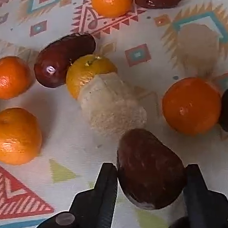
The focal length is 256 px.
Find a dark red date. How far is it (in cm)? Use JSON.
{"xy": [150, 169], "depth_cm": 10.8}
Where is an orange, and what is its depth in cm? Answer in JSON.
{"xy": [191, 105], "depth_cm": 13.0}
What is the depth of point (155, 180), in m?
0.11
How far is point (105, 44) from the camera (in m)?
0.20
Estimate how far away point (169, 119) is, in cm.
13.7
